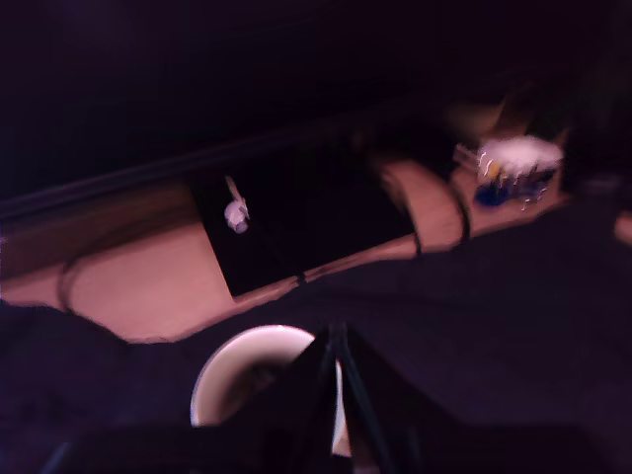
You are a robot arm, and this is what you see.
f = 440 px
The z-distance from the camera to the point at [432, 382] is 32.0 centimeters.
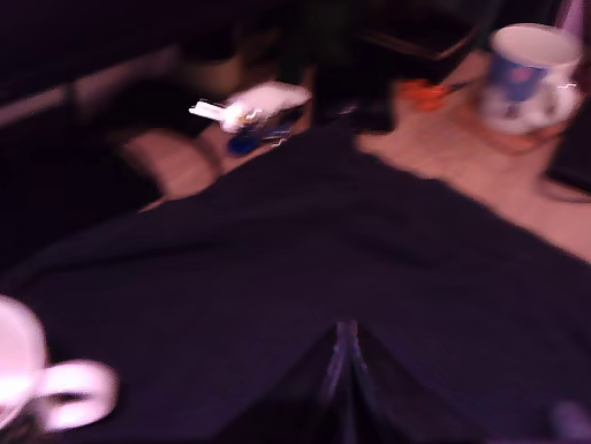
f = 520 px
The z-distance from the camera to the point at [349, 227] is 40.3 centimeters.
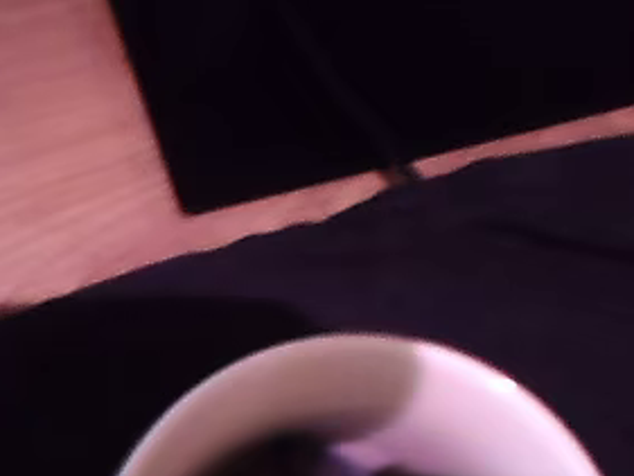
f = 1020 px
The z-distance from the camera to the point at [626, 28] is 30.7 centimeters.
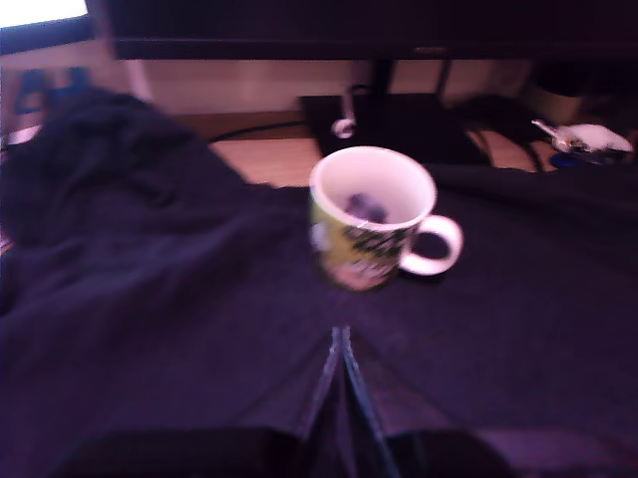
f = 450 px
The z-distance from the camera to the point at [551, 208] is 39.3 centimeters.
